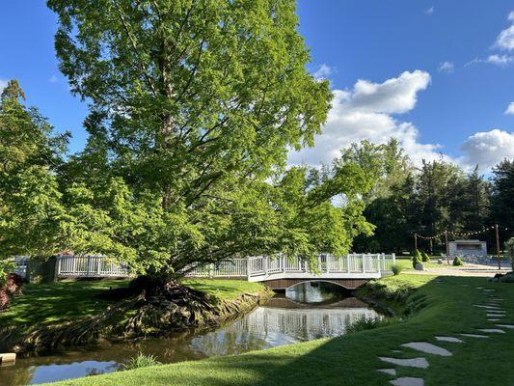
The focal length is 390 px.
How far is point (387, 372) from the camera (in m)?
4.582
